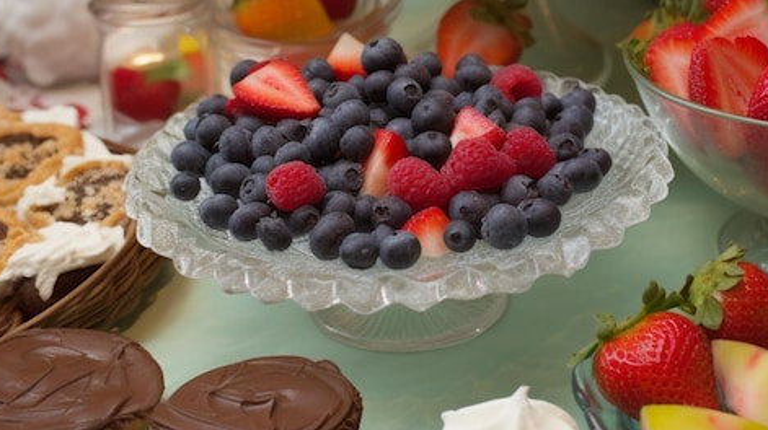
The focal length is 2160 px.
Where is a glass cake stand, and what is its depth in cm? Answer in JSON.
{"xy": [574, 48], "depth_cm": 109.5}
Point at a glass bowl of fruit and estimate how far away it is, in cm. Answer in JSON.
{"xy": [401, 189], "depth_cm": 80.7}
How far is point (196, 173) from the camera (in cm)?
84.0
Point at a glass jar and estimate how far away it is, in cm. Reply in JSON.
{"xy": [152, 48], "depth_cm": 102.7}
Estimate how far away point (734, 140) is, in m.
0.827
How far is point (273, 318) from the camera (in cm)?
89.3
